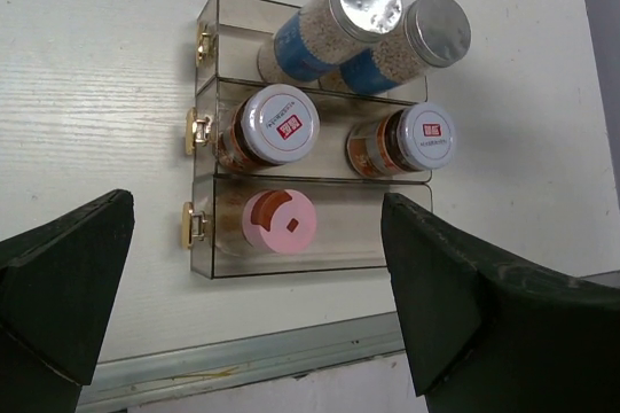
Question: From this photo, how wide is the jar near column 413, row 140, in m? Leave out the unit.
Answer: 0.056

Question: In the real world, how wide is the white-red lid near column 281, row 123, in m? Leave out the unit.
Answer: 0.061

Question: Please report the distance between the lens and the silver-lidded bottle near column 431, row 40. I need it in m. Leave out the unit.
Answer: 0.346

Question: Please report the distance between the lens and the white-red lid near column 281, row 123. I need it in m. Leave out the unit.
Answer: 0.344

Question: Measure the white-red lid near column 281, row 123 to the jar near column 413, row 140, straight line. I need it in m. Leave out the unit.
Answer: 0.128

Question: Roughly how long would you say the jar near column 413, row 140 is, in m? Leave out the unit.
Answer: 0.106

